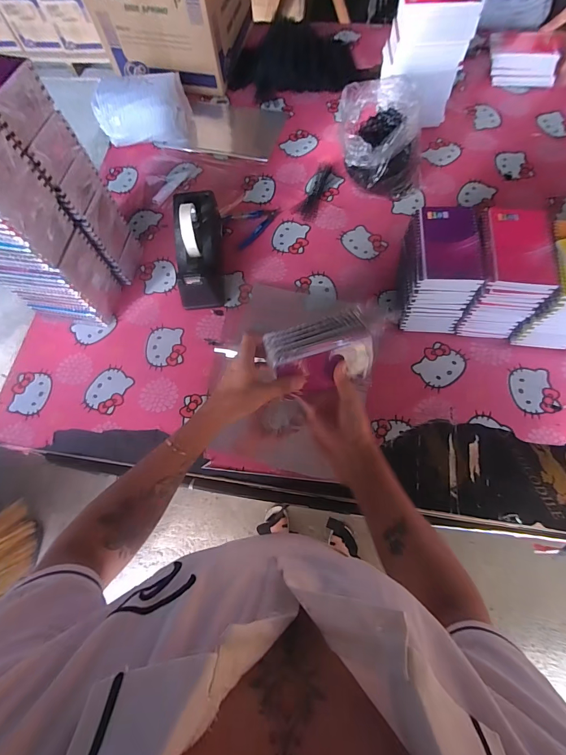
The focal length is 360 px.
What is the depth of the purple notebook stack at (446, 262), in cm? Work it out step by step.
Edge pixels: (440, 207), (440, 333)
True span ≈ 20.5 cm
Apparent span = 333 - 207 = 126 px
Distance = focal length × true span / apparent span = 360 × 20.5 / 126 = 58.6 cm
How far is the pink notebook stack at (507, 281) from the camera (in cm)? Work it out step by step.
Edge pixels: (529, 209), (500, 339)
True span ≈ 21.3 cm
Apparent span = √((529 - 500)² + (339 - 209)²) = 133 px
Distance = focal length × true span / apparent span = 360 × 21.3 / 133 = 57.7 cm
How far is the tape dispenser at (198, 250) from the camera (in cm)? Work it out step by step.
Edge pixels: (196, 191), (201, 309)
True span ≈ 21.7 cm
Apparent span = √((201 - 196)² + (309 - 191)²) = 118 px
Distance = focal length × true span / apparent span = 360 × 21.7 / 118 = 66.2 cm
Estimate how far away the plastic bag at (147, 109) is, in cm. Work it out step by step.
Edge pixels: (92, 109), (191, 109)
True span ≈ 22.3 cm
Apparent span = 191 - 92 = 99 px
Distance = focal length × true span / apparent span = 360 × 22.3 / 99 = 81.1 cm
